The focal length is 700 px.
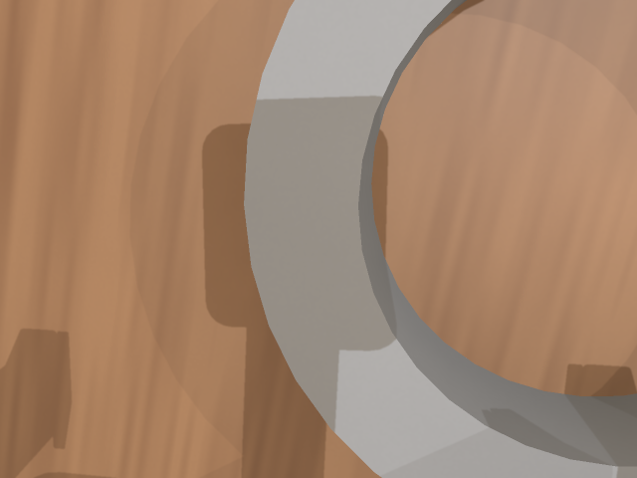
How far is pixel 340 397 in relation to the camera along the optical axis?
0.355 ft

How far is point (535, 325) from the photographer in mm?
126

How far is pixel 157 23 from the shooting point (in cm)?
12.4

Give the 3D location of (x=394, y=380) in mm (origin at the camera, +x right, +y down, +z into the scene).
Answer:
(11, 21, 106)

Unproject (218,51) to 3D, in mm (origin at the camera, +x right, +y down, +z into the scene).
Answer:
(-18, -33, 124)

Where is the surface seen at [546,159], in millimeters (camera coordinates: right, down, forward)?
(38, -13, 119)

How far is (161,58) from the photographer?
12.6cm

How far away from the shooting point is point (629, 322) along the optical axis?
123 millimetres

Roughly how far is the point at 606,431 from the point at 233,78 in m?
0.09

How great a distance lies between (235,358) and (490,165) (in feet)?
0.20

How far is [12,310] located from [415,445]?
86 mm

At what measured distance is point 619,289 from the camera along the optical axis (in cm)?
12.2

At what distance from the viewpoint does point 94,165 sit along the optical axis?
132 mm

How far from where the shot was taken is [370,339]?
10.6 centimetres

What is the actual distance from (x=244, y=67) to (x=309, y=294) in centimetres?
4.4

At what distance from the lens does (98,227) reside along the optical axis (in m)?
0.14
